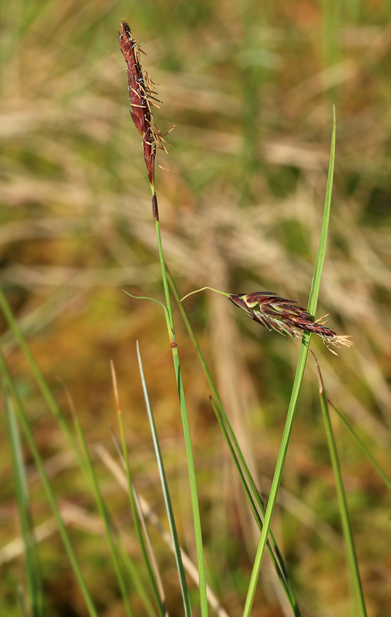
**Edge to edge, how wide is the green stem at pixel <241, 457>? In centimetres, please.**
About 0.1cm across.

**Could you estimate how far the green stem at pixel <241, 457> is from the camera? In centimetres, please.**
The depth is 7.3cm.

